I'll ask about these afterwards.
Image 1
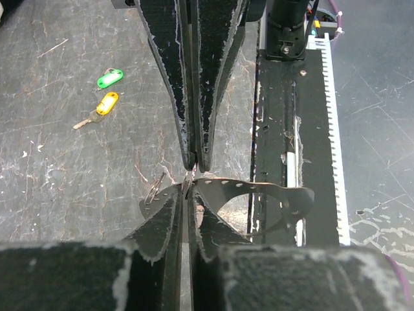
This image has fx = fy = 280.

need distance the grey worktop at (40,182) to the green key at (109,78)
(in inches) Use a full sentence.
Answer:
The real-world distance between the grey worktop at (40,182) and the green key at (109,78) is approximately 8.2 inches.
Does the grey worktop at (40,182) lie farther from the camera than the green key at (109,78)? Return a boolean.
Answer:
false
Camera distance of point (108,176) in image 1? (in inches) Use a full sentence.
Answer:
The z-distance from the camera to point (108,176) in image 1 is 15.9 inches.
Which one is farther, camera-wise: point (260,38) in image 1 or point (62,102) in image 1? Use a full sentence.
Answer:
Between point (260,38) in image 1 and point (62,102) in image 1, the object deeper in the scene is point (260,38) in image 1.
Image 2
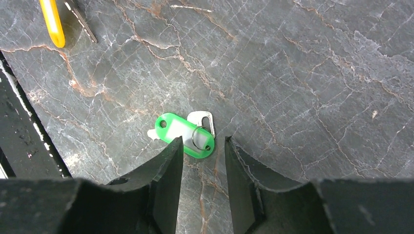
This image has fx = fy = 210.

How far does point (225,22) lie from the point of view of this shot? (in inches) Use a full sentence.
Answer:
Relative to the camera, point (225,22) sits at a depth of 6.3 inches.
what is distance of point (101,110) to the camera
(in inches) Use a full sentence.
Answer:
Relative to the camera, point (101,110) sits at a depth of 6.8 inches.
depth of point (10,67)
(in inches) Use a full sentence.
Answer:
From the viewpoint of this photo, point (10,67) is 7.2 inches away.
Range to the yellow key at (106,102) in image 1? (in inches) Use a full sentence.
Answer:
The distance from the camera to the yellow key at (106,102) in image 1 is 18.0 inches.
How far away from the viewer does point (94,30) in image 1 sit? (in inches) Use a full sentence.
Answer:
The camera is separated from point (94,30) in image 1 by 21.3 inches.
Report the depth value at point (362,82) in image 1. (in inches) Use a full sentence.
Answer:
The depth of point (362,82) in image 1 is 19.2 inches.
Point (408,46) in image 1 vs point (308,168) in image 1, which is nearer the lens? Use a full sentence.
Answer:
Of the two, point (408,46) in image 1 and point (308,168) in image 1, the one nearest the camera is point (308,168) in image 1.
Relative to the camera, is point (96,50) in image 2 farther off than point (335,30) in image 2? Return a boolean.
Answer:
true
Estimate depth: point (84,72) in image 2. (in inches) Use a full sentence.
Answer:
In camera coordinates, point (84,72) in image 2 has a depth of 6.9 inches.
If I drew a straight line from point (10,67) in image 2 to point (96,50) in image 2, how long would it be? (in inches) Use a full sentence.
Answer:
The segment joining point (10,67) in image 2 and point (96,50) in image 2 has a length of 3.3 inches.
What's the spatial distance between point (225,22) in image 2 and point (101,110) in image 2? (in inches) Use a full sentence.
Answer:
A straight line from point (225,22) in image 2 to point (101,110) in image 2 would be 4.8 inches long.
